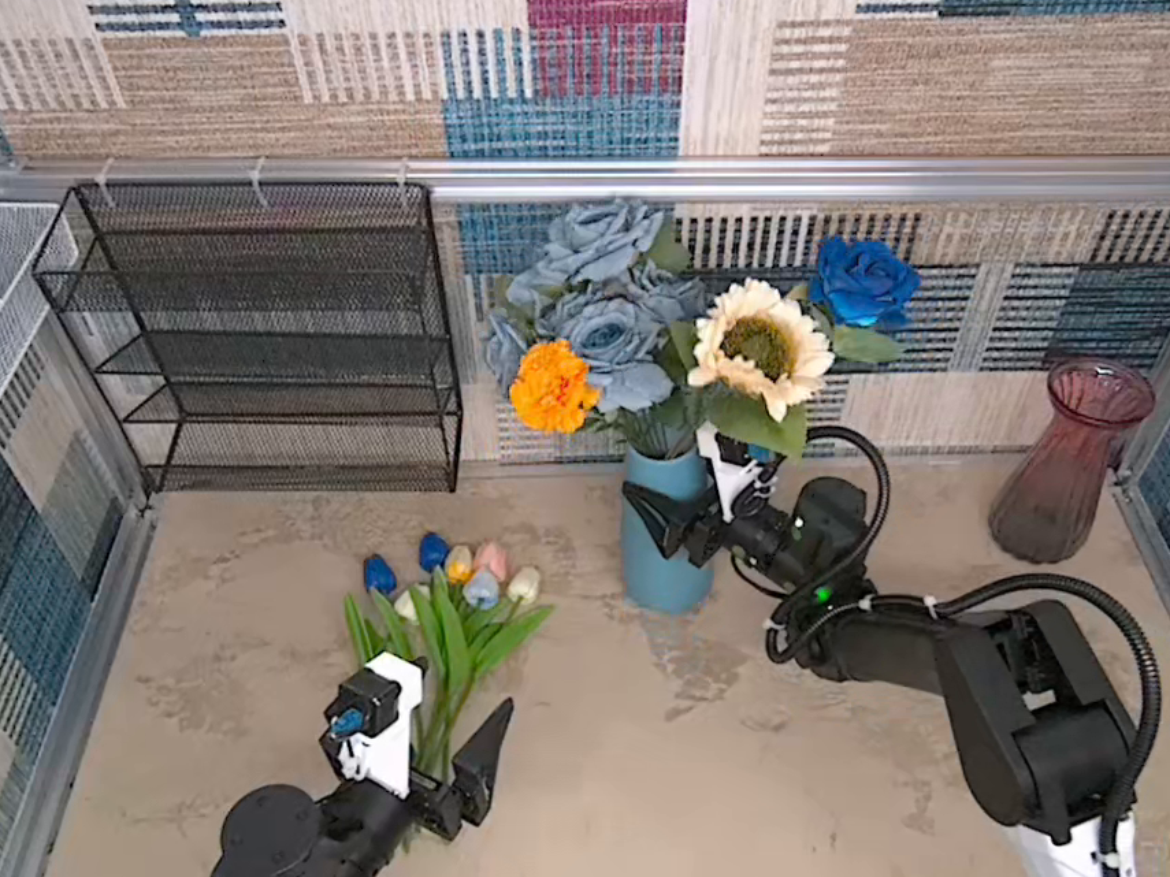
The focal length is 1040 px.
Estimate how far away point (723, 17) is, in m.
0.876
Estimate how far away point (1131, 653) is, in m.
0.594
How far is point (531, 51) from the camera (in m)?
0.895
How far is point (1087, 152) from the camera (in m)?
0.991
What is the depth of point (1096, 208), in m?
1.044
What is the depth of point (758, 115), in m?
0.954
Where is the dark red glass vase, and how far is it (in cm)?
(1048, 509), 108.1 cm
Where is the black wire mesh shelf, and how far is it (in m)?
(247, 334), 1.122 m
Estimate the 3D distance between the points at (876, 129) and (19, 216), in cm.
79.6
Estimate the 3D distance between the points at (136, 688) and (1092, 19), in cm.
108.0
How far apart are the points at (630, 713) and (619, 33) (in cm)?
61.9
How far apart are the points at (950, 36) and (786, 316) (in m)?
0.364
